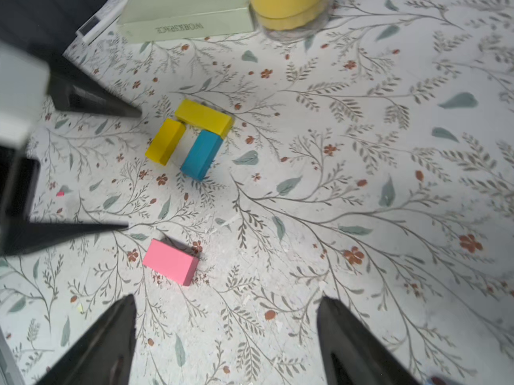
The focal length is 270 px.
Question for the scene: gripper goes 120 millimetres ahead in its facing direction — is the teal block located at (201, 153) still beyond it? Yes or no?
yes
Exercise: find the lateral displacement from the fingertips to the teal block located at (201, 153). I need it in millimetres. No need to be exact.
The lateral move that lines the hand up with the teal block located at (201, 153) is 40 millimetres left.
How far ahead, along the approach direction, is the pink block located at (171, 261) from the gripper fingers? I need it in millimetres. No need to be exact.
Depth-wise, along the approach, the pink block located at (171, 261) lies in front of the fingers by 152 millimetres.
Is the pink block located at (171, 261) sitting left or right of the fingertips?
To grasp the pink block located at (171, 261), the jaws have to slide left.
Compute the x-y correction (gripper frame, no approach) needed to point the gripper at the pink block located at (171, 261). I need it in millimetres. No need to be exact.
The in-plane displacement from the gripper axis to the pink block located at (171, 261) amounts to 67 millimetres left and 134 millimetres down.
